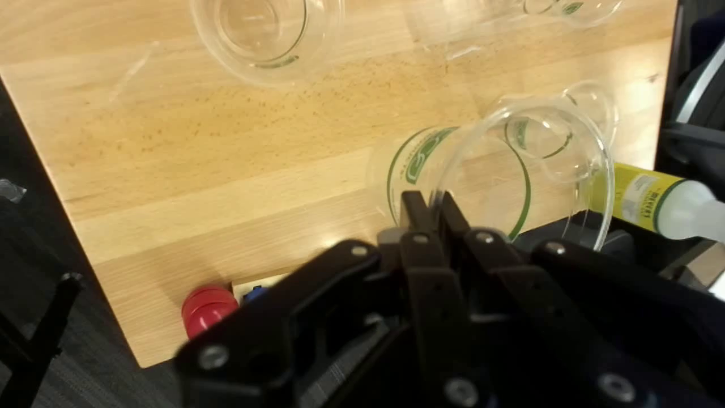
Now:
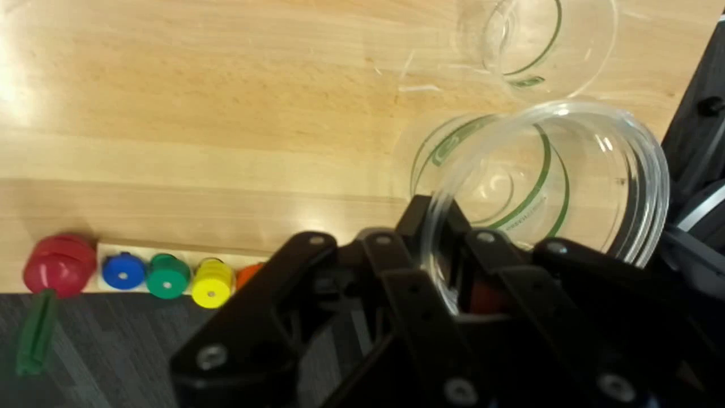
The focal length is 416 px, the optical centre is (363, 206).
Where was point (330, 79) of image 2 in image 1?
[389, 69]
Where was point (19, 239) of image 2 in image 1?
[160, 306]
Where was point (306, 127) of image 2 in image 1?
[380, 118]
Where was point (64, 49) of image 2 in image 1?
[163, 116]
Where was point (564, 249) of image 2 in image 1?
on the gripper
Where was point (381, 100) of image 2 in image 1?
[435, 73]
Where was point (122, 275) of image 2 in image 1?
hidden
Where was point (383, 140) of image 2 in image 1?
[446, 108]
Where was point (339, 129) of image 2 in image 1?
[407, 110]
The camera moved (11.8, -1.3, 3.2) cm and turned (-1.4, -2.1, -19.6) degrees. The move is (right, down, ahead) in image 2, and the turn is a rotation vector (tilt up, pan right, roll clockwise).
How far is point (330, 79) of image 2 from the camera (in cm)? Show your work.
Same point in image 1: (389, 69)
Lens distortion: small
Corrected for the turn = (389, 69) rotated by (1.4, 2.1, 19.6) degrees = (451, 77)
Shift in x = 451 - 330 = 121 px
Pixels from centre = 451 - 363 = 88 px
Depth = (focal length * move right - pixels from centre * move ahead) / shift = (416 * 11.8 - 88 * 3.2) / 121 = (4908.8 - 281.6) / 121 = 4627.2 / 121 = 38.2 cm
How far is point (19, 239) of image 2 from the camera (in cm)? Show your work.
Same point in image 1: (160, 306)
Lens distortion: small
Corrected for the turn = (160, 306) rotated by (1.4, 2.1, 19.6) degrees = (160, 224)
Shift in x = 160 - 19 = 141 px
Pixels from centre = 160 - 363 = -203 px
Depth = (focal length * move right - pixels from centre * move ahead) / shift = (416 * 11.8 - (-203) * 3.2) / 141 = (4908.8 - (-649.6)) / 141 = 5558.4 / 141 = 39.4 cm
